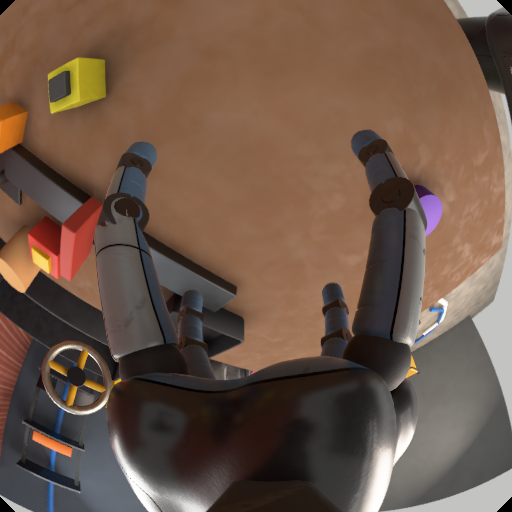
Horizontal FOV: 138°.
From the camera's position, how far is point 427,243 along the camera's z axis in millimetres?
268

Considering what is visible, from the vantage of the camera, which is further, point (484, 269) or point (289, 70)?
point (484, 269)

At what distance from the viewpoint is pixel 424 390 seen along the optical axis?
2314mm

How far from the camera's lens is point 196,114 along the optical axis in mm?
164

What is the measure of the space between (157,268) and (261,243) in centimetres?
14.5

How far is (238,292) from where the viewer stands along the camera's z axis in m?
0.332

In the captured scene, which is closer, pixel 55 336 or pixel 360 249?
pixel 360 249

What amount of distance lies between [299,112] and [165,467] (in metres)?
0.232

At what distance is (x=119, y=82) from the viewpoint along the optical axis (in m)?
0.128

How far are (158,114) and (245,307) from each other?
12.31 inches

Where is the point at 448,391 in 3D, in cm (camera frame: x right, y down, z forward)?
(320.8, 225.8, 194.2)

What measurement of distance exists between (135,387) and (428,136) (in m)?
0.310

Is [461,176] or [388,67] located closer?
[388,67]

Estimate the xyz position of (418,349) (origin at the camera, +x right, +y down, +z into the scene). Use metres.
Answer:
(3.014, 1.734, 2.846)

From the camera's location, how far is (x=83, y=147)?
16.7 cm

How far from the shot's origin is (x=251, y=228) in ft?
0.829

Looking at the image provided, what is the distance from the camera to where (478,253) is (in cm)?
28.4

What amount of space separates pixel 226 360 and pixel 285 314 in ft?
0.907

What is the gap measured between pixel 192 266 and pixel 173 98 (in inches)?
8.17

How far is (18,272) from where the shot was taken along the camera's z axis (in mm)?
188

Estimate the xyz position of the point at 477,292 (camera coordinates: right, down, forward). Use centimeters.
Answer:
(321.1, 52.9, 182.5)

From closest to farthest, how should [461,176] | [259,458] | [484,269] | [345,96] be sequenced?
[259,458], [345,96], [461,176], [484,269]

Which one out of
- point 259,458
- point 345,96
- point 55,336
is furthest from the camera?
point 55,336
